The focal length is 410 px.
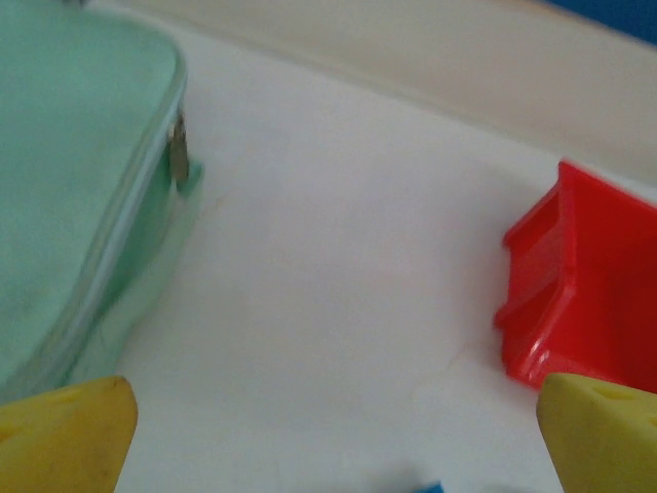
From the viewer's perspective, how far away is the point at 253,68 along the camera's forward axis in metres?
0.423

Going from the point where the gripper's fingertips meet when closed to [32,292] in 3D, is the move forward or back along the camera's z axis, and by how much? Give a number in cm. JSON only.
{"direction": "forward", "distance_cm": 4.8}

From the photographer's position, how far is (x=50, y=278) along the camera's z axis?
146mm

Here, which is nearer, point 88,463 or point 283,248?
point 88,463

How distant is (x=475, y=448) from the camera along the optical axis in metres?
0.247

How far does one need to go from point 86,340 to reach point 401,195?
0.272 m

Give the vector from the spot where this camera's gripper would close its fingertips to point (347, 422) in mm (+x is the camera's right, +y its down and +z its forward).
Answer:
(9, 68, 141)

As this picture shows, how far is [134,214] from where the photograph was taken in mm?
190

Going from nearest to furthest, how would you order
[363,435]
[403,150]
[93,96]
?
[93,96], [363,435], [403,150]

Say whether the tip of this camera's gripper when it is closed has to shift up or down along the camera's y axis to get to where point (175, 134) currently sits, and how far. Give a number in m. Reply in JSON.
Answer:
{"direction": "up", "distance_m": 0.097}

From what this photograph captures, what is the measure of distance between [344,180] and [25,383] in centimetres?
27.5

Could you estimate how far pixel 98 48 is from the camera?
23.0 centimetres

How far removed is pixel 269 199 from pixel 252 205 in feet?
0.052

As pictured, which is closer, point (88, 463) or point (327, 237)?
point (88, 463)

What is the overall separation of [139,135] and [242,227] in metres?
0.110

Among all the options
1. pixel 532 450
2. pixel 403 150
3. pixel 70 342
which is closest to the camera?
pixel 70 342

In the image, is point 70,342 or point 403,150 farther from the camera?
point 403,150

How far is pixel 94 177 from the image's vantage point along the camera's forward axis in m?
0.179

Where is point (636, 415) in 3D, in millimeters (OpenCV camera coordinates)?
(53, 29, 69)

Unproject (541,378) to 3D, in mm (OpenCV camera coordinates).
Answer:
(137, 85, 258)

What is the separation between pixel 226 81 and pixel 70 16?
168mm

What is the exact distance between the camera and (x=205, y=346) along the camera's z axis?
23.9 cm

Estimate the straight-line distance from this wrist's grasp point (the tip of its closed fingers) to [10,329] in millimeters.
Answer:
115

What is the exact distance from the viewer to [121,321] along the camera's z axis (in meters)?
0.218

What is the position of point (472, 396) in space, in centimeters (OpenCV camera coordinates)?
(9.6, 10.0, 26.7)

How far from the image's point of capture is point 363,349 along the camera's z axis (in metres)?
0.266

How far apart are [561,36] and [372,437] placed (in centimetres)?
44.3
